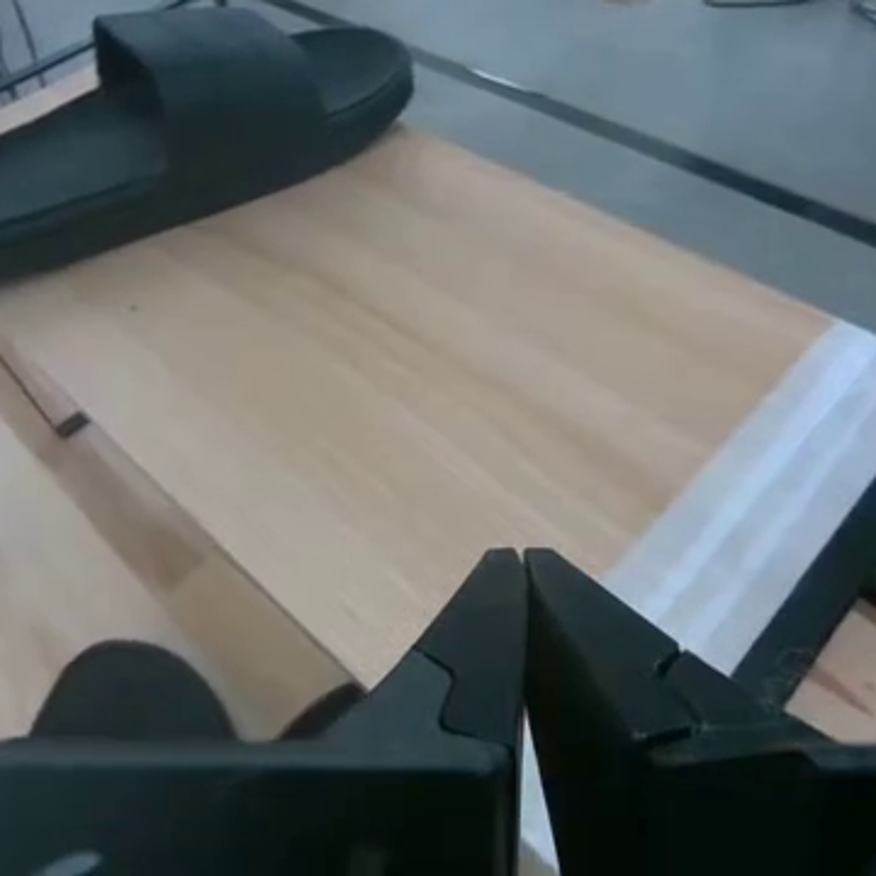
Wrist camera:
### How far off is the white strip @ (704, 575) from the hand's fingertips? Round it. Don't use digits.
twelve centimetres

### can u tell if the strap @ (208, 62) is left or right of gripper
left

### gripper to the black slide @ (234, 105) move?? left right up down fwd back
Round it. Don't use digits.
left nine centimetres, up seven centimetres and forward twenty-four centimetres

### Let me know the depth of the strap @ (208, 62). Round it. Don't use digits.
thirty-one centimetres

